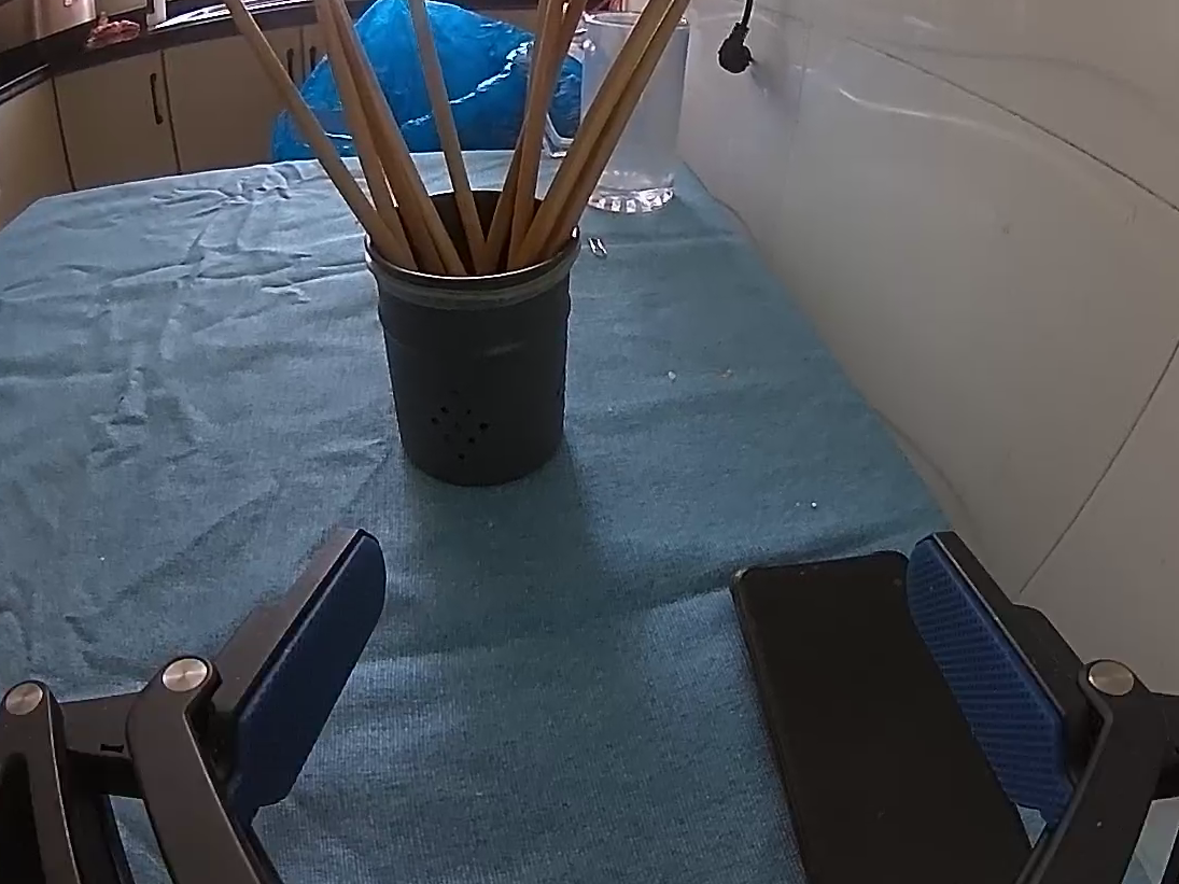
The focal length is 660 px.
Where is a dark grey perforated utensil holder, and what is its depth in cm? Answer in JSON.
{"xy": [478, 358], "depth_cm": 22.8}
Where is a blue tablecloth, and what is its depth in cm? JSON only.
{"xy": [121, 358], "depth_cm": 29.7}
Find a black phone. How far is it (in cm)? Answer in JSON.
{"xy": [874, 767], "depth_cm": 16.7}
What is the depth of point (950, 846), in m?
0.141
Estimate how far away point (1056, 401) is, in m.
0.332
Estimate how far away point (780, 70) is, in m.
0.630
